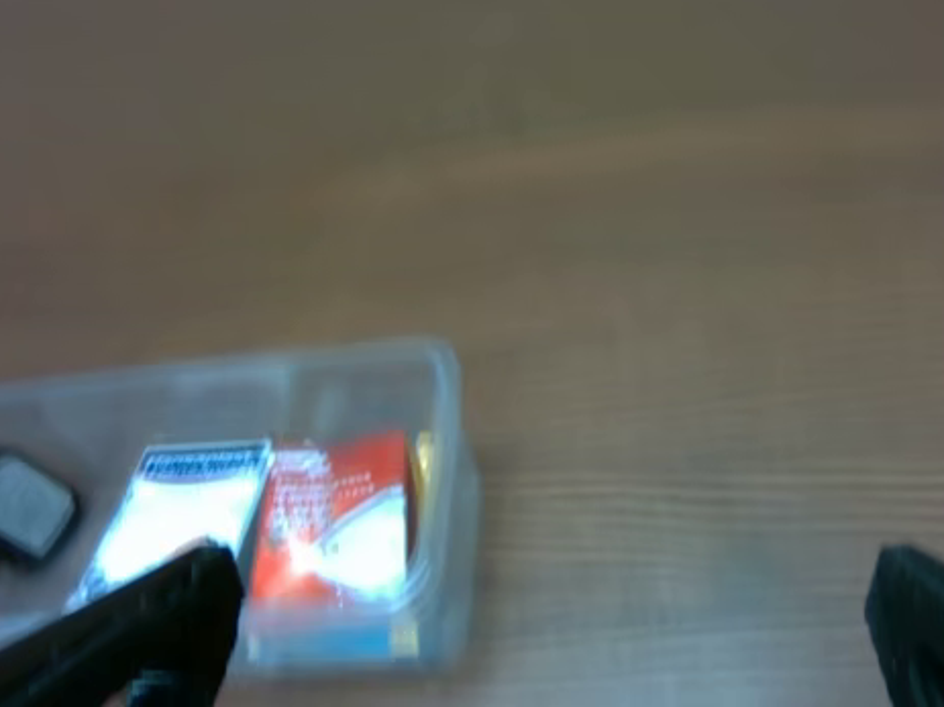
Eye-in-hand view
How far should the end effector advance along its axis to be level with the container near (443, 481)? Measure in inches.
Around 6.3 inches to go.
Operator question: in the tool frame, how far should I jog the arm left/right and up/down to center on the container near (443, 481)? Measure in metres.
Shift 0.044 metres left and 0.103 metres down.
